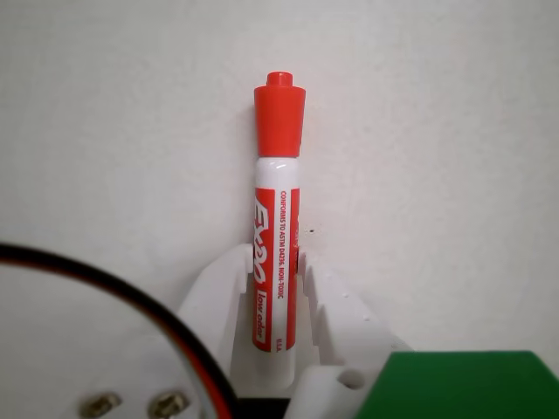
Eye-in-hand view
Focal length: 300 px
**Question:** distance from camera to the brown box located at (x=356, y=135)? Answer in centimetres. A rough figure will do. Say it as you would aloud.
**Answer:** no brown box in this image

